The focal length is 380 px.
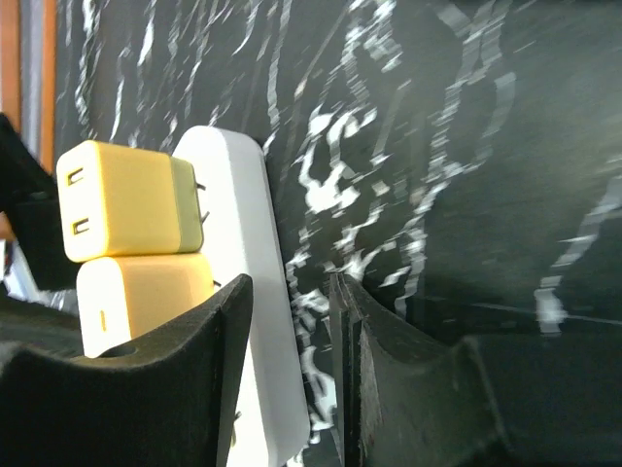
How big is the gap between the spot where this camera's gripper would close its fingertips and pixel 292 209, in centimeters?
3.7

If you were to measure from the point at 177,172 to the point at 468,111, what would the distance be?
0.364 feet

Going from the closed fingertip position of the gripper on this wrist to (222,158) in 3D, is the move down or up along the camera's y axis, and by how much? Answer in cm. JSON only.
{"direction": "up", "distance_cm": 4.9}

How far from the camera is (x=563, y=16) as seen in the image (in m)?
0.099

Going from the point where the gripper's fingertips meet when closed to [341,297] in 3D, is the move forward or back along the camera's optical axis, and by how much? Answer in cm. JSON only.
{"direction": "back", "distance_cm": 3.2}

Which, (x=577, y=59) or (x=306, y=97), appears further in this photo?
(x=306, y=97)

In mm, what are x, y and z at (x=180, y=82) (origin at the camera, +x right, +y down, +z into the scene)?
(-80, -94, 231)

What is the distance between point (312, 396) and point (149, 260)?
3.61 inches

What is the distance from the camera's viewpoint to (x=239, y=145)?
0.166 metres

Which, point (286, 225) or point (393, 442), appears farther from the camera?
point (286, 225)

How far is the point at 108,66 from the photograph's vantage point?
0.998 ft

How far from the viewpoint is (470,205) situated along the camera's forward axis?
0.388 feet

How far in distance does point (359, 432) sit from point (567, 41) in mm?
111

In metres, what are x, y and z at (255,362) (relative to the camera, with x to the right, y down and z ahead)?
(-0.022, 0.050, 0.151)

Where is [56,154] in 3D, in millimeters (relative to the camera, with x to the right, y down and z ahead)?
(-278, -90, 412)

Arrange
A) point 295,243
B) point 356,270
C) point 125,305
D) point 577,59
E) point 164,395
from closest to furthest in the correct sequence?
point 164,395, point 577,59, point 125,305, point 356,270, point 295,243

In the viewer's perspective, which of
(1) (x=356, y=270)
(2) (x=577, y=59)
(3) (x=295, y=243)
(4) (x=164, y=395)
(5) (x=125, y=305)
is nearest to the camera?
(4) (x=164, y=395)

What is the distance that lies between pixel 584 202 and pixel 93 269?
0.153 metres

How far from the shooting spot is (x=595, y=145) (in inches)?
3.78

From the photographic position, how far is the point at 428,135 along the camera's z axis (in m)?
0.126

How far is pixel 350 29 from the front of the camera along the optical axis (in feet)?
0.474

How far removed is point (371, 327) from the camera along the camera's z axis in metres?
0.088

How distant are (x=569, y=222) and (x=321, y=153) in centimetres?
9.2

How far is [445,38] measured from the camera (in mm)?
120

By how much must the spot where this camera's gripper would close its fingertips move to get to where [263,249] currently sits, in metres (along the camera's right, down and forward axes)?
(-0.013, -0.011, 0.016)

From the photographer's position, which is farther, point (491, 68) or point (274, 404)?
point (274, 404)
